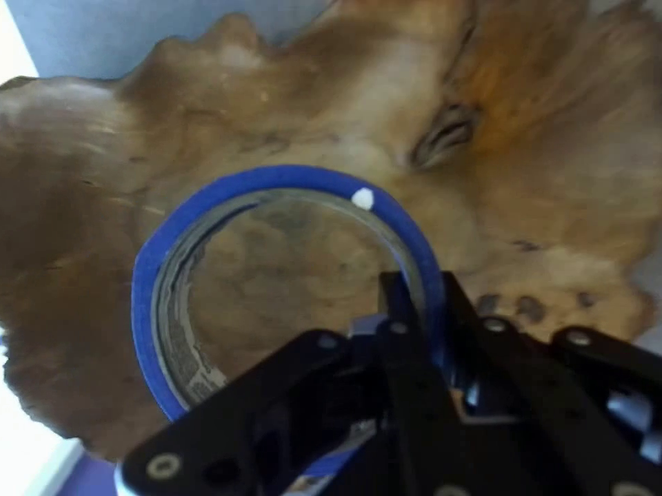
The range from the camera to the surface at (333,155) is 204 millimeters.
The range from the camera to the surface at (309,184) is 149 millimeters.
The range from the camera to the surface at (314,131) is 202 millimeters.
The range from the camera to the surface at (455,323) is 140 millimeters.
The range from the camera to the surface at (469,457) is 77 millimeters.
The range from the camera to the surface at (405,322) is 131 millimeters.
